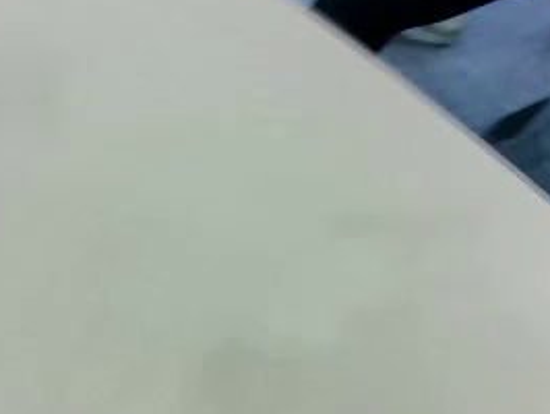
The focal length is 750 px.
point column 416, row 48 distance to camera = 156.9 centimeters
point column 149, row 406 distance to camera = 37.2 centimeters
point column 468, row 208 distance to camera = 46.0 centimeters
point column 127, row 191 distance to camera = 39.8 centimeters
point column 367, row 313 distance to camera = 42.0 centimeters
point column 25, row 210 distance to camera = 37.9 centimeters
